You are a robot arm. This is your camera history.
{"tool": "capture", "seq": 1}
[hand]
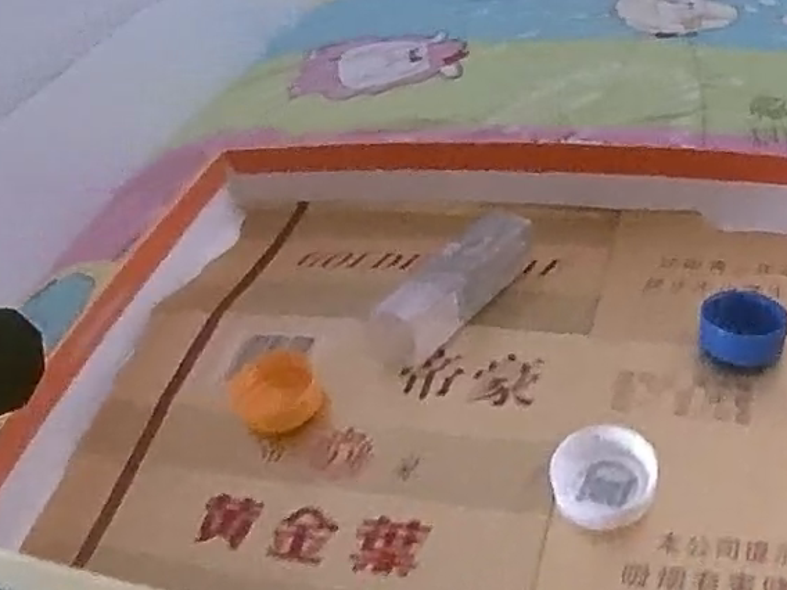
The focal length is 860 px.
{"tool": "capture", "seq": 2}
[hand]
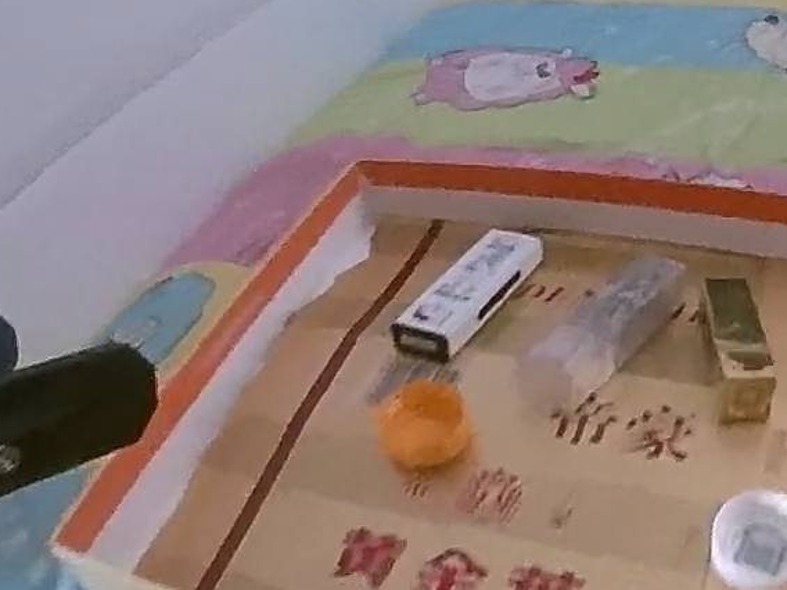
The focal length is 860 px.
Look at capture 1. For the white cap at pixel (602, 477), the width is 3 cm.
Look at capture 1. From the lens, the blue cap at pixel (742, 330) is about 29 cm away.
